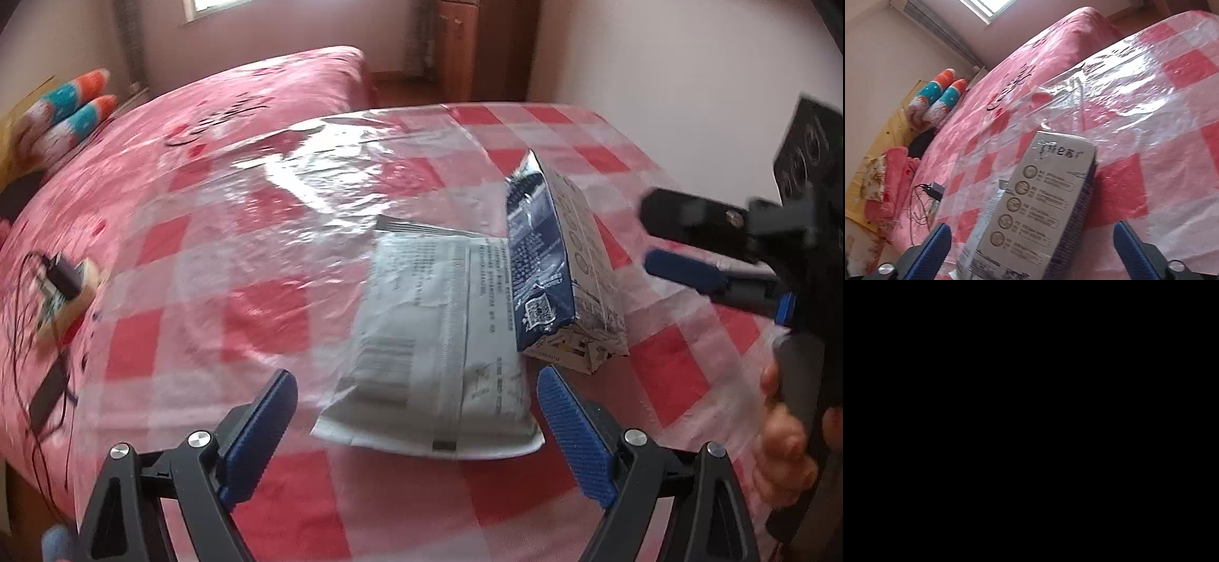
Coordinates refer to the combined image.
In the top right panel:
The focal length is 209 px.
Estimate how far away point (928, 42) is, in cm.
239.1
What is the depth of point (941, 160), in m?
1.12
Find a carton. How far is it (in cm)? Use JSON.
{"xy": [1032, 213], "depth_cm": 14.6}
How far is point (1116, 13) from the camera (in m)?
1.71
